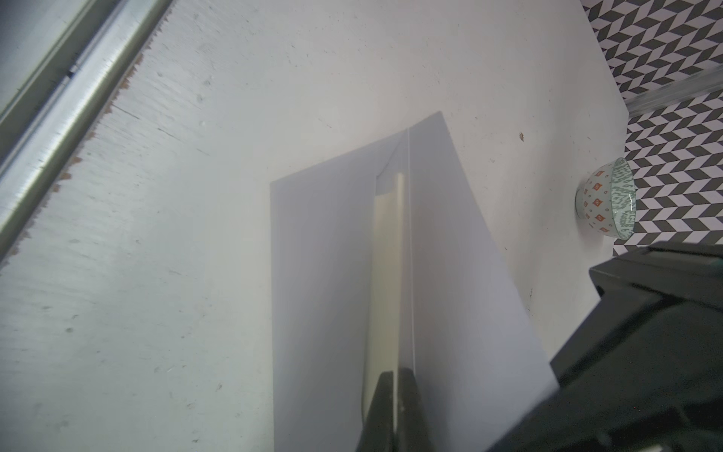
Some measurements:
### camera to the spot at pixel x=227, y=238 distance pls
[cm] A rough figure will do.
16 centimetres

### camera to the spot at pixel x=487, y=100 distance pls
[cm] A rough figure will do.
32 centimetres

### camera to the spot at pixel x=404, y=102 distance pls
[cm] A rough figure will do.
24 centimetres

